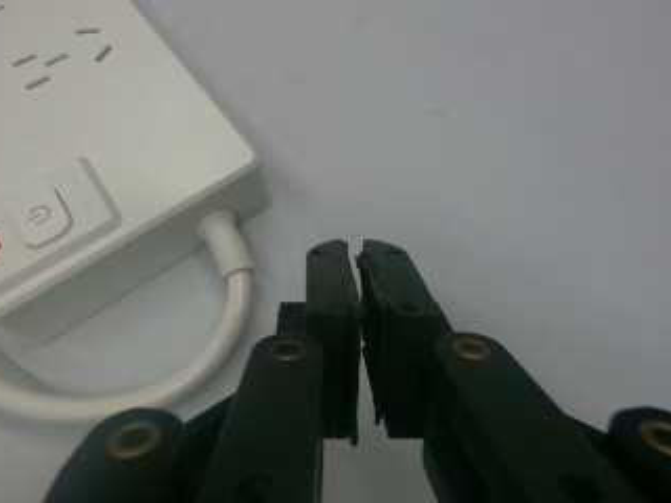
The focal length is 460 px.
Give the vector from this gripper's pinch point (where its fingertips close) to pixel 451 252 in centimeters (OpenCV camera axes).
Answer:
(3.5, -0.6, 4.0)

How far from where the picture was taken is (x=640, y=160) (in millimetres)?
172

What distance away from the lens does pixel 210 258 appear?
147 mm

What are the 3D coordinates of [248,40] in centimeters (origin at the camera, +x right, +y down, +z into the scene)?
(-3.7, -9.0, 19.2)

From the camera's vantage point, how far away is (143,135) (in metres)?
0.137

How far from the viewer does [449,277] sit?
14.9 centimetres

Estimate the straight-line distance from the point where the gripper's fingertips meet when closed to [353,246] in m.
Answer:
0.040

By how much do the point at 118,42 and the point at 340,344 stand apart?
0.461 feet

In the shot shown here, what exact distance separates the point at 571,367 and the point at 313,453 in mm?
113

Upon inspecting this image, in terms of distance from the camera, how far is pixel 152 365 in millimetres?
132

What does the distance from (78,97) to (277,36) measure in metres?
0.088

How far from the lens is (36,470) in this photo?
0.387 ft

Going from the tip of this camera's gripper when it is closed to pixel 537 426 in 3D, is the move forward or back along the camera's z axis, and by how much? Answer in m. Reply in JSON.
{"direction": "back", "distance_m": 0.057}

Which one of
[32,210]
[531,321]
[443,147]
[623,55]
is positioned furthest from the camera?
[623,55]

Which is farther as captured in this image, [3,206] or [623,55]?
[623,55]

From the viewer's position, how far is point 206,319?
13.9cm

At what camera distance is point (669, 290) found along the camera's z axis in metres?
0.150

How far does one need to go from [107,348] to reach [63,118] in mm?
74

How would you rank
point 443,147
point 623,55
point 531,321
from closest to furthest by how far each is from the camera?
1. point 531,321
2. point 443,147
3. point 623,55

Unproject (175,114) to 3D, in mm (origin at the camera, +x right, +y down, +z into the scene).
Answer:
(-51, -43, 141)

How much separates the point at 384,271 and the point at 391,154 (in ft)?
0.294

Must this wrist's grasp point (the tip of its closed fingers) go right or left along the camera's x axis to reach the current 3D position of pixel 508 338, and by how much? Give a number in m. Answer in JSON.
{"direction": "right", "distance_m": 0.049}

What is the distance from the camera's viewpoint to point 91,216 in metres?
0.122

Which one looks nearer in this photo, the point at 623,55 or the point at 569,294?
the point at 569,294

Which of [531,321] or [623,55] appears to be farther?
[623,55]

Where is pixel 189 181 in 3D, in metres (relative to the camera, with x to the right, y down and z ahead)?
(-0.043, -0.021, 0.131)

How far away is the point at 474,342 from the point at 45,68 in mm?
161
